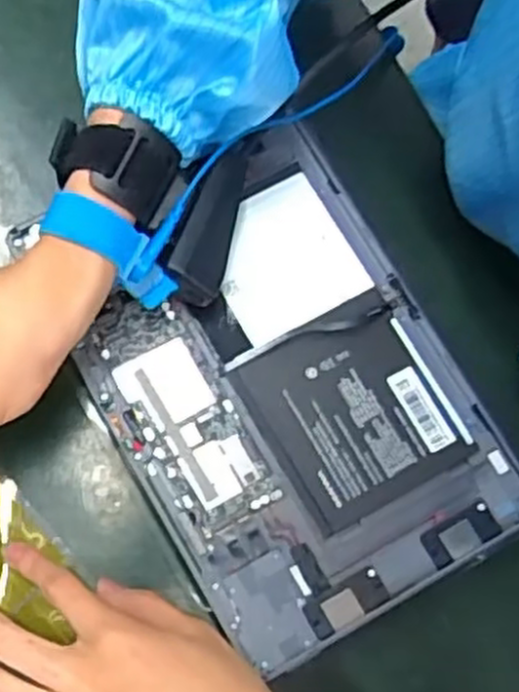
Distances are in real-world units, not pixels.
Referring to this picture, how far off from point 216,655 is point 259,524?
7.1 cm

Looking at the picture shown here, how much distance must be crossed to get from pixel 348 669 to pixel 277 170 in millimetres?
261

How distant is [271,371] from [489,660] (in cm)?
18.1

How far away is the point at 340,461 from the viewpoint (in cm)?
38.5

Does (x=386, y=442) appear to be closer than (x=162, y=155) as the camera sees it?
No

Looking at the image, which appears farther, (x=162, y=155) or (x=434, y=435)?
(x=434, y=435)

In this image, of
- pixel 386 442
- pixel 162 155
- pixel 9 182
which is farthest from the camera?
pixel 9 182

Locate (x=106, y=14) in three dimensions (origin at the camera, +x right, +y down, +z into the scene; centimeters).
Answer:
(-6.7, -14.2, 35.1)

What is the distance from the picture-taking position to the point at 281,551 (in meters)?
0.368

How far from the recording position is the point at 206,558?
361 millimetres

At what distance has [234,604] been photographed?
355 millimetres

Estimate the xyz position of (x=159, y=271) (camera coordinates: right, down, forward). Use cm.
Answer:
(-4.8, -3.4, 37.0)

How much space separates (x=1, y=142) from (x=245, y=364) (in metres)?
0.191

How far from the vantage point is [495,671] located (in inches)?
15.11

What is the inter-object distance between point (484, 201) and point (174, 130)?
0.160 metres

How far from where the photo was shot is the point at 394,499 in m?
0.385

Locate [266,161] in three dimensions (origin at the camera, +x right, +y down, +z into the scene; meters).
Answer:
(0.002, -0.096, 0.431)

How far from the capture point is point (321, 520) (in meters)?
0.375

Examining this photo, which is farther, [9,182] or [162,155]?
[9,182]

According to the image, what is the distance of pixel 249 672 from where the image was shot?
1.036ft

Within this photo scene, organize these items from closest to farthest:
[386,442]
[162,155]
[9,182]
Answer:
1. [162,155]
2. [386,442]
3. [9,182]

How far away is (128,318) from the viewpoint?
0.392 metres

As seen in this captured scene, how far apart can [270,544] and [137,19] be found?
0.240 m
